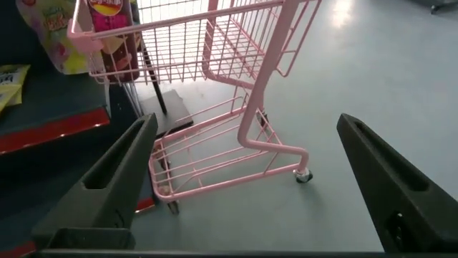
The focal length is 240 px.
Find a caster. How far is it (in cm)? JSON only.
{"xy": [304, 174], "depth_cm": 95.8}
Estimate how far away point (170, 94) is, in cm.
138.8
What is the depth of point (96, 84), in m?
0.652
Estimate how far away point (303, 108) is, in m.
1.304
